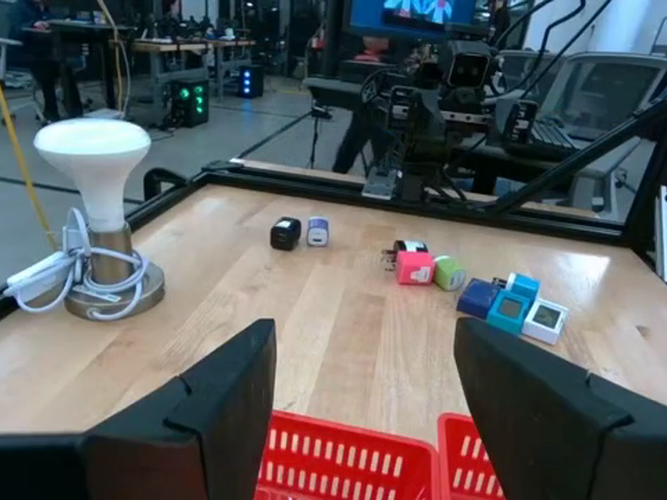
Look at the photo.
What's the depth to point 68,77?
Approximately 370.5 cm.
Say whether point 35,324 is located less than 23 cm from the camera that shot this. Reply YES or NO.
NO.
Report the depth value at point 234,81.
Close to 513.4 cm.
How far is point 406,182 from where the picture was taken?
Its depth is about 76.1 cm.
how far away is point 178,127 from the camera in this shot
Looks like 441.7 cm.
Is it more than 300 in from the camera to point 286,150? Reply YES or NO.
NO.
